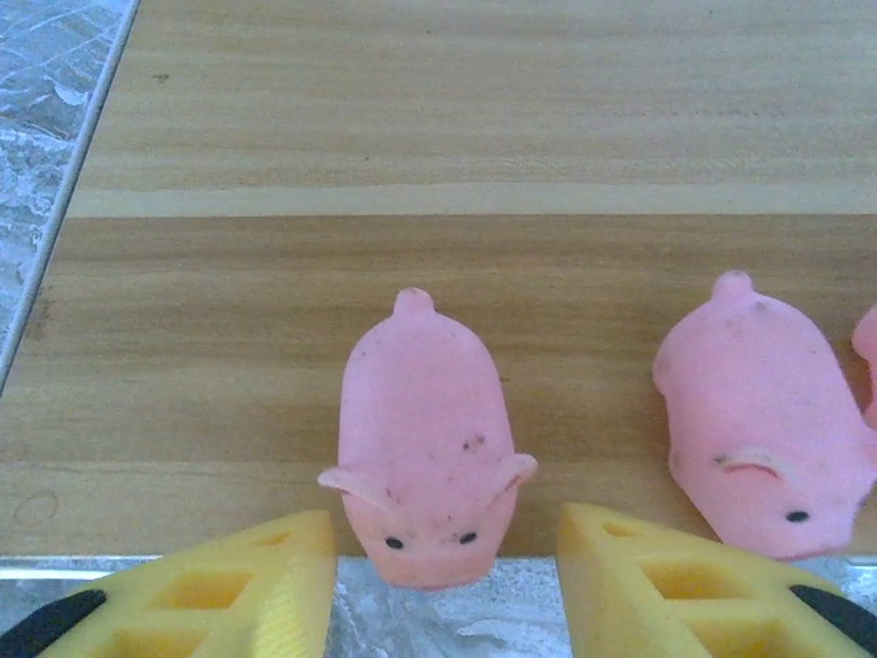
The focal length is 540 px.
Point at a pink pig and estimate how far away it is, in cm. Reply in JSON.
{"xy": [426, 413], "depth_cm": 8.7}
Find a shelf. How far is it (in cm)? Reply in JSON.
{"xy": [413, 137], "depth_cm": 14.4}
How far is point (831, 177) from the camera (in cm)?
13.7
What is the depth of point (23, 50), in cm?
38.8
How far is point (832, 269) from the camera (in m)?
0.13
